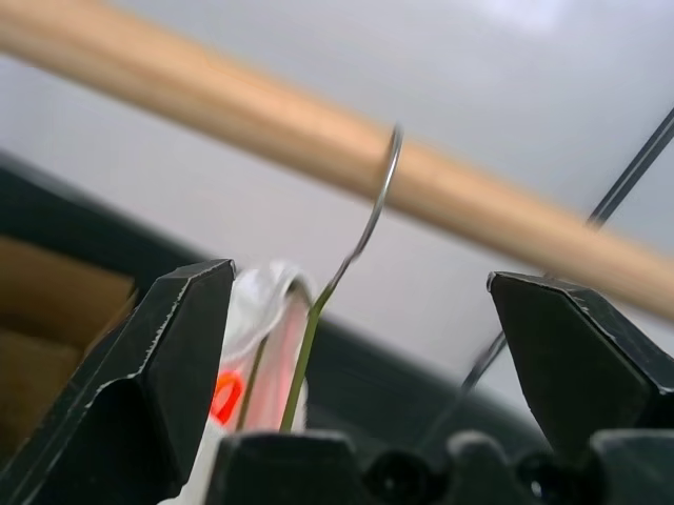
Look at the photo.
Give me the depth of point (562, 324). Answer in cm. -> 7.7
How far into the scene is point (558, 420), counting from the camera (cm)? -> 7.7
Can you tell how far point (279, 104) is from the camera (cm)? -> 13.1
Tell me the distance from the viewpoint to point (583, 369). Answer in cm. -> 7.1
what is distance of point (175, 312) to the camera
Answer in cm. -> 6.9
Compute the depth of point (599, 347) in camera coordinates. Answer in cm. -> 6.8
